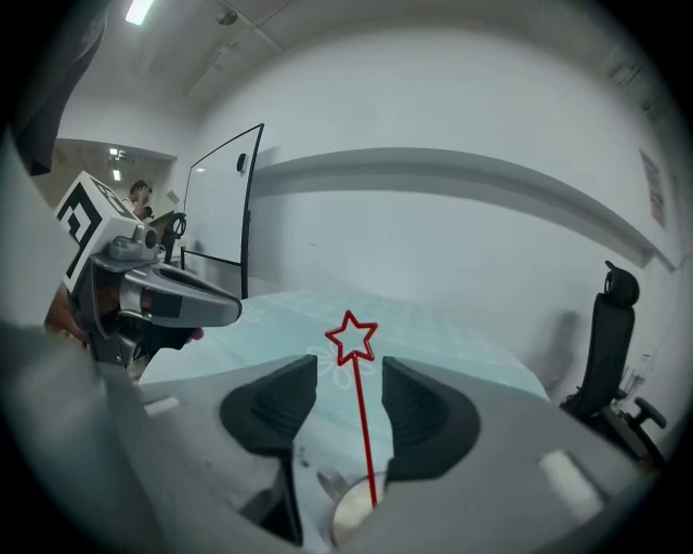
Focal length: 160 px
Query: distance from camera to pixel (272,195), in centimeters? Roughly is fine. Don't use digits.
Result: one hundred eleven centimetres
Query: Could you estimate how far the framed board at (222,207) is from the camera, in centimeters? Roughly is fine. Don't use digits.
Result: ninety-two centimetres
